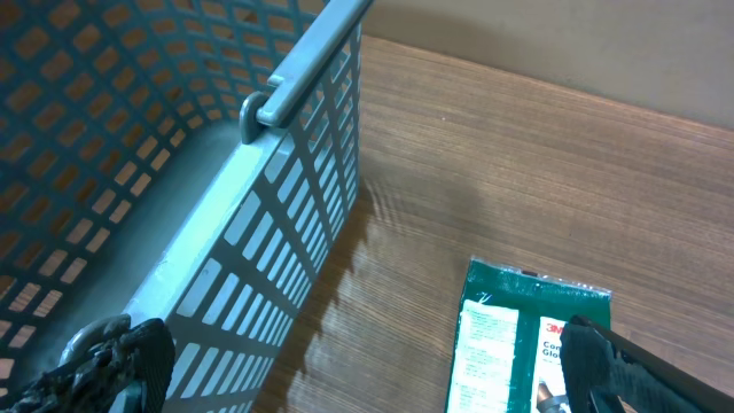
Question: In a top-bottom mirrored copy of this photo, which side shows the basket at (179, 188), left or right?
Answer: Left

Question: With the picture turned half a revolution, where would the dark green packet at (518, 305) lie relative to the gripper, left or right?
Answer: Left

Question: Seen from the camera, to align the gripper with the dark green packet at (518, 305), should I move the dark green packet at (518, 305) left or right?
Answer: Left

